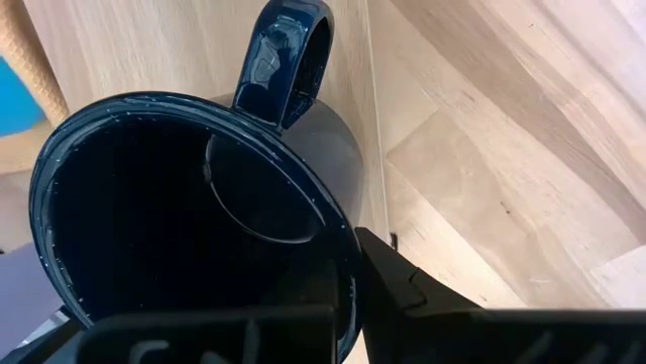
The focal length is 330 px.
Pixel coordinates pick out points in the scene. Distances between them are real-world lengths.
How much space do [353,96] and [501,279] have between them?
176 millimetres

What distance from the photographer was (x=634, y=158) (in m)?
0.19

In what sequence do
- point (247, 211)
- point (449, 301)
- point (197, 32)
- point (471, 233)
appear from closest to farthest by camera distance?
point (449, 301), point (247, 211), point (197, 32), point (471, 233)

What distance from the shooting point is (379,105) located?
8.25 inches

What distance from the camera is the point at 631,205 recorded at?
0.20 m

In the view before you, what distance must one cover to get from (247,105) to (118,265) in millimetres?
79

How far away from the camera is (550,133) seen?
0.634 ft

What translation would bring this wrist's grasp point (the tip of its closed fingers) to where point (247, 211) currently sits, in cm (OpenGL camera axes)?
(-4.3, 0.6, -3.4)

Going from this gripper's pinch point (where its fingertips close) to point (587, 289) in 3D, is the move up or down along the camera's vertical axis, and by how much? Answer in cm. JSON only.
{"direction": "down", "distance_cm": 5.6}

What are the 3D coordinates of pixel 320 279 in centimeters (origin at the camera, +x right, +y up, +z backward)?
(0.0, -2.0, -6.9)

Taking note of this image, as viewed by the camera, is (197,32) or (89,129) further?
(197,32)

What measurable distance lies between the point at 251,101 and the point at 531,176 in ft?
0.62

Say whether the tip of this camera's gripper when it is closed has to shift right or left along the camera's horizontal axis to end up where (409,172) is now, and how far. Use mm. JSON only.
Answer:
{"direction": "right", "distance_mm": 50}

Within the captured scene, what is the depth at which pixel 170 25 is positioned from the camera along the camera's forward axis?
0.18 metres

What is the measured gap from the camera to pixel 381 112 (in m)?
0.21

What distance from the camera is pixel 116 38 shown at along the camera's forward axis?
0.19m

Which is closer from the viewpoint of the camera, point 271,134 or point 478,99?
point 271,134

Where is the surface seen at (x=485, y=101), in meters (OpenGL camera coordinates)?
(0.099, 0.049, -0.195)

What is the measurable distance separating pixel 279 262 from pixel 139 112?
83mm

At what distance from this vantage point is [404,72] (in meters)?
0.20

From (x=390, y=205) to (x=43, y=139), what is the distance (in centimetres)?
29.3

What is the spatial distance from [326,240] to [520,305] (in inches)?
9.03

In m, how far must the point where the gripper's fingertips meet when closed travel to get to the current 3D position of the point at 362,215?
0.08

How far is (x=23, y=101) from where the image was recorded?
23.2 cm

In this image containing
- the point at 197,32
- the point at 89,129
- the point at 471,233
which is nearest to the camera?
the point at 89,129

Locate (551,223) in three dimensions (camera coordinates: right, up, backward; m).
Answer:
(0.152, -0.027, -0.213)
